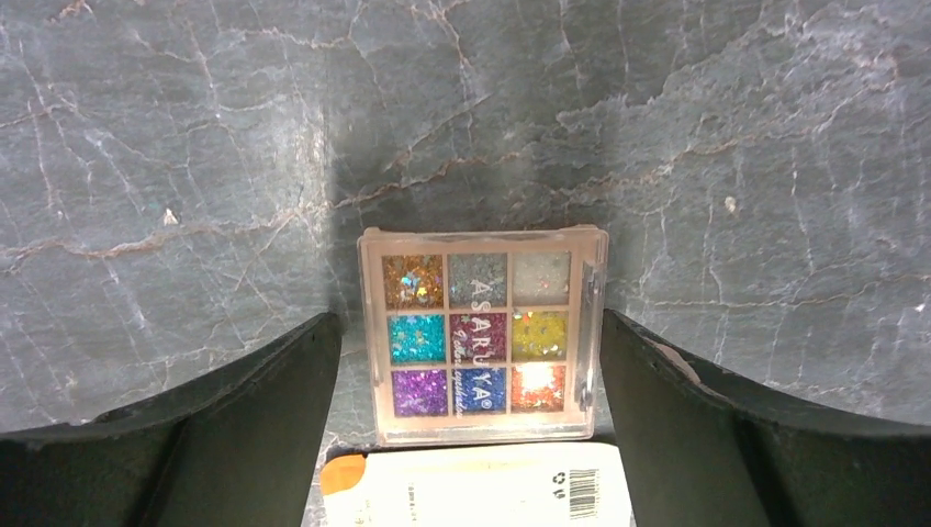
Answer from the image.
The multicolour eyeshadow palette at (482,335), left or right of the fingertips, and how much?

Right 5 millimeters

Are the gripper fingertips closer than 100 millimeters to the white printed card at (482,486)?
A. No
B. Yes

B.

